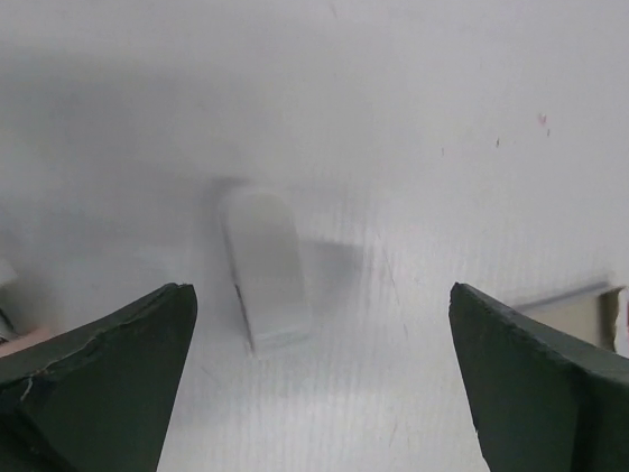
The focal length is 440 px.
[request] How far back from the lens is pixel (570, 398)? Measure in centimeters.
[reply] around 7.5 cm
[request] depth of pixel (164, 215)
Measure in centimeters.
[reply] around 17.2 cm
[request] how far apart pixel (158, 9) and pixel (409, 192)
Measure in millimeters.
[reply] around 125 mm
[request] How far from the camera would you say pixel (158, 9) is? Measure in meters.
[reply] around 0.167 m
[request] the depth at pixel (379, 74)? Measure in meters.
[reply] around 0.190 m
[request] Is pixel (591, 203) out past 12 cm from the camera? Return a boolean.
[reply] true
